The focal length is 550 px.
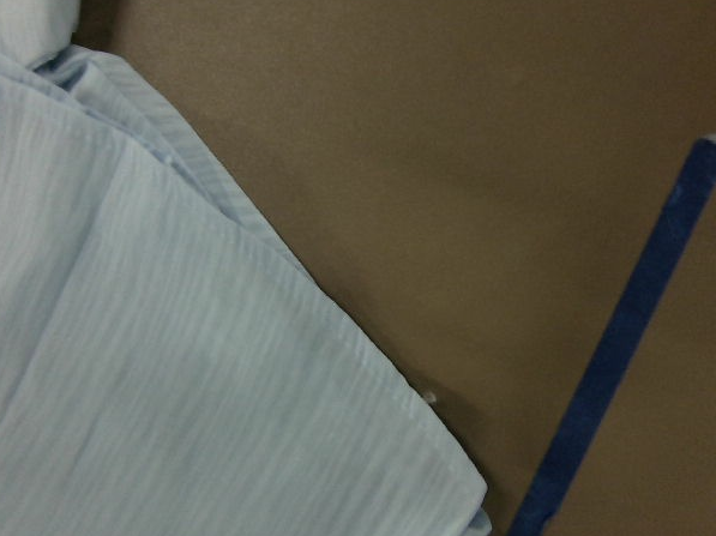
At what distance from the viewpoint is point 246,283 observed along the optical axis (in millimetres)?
179

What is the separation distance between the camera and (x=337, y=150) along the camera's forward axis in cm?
18.2

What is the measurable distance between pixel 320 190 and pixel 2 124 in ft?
0.382

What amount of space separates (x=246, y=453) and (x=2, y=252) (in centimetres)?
11.3

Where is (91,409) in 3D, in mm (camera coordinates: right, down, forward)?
(-92, 49, 191)

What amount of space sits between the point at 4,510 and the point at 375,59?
0.203m

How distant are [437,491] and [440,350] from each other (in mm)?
42

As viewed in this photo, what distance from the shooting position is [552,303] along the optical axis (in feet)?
0.551

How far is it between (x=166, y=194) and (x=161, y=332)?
0.153 feet

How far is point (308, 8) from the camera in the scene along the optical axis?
7.33 inches

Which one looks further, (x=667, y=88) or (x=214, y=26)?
(x=214, y=26)

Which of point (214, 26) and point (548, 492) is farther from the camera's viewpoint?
point (214, 26)

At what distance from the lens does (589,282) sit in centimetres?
16.6

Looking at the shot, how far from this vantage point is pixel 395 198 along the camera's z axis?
0.585 feet

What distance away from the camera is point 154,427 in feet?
0.614

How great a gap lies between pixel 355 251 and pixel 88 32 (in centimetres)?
12.9

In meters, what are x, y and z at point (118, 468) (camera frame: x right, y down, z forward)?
(-0.082, 0.069, 0.189)

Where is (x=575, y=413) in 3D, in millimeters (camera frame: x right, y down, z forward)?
(65, 43, 165)

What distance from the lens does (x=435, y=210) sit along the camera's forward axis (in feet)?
0.576

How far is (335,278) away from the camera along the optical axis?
0.181 metres
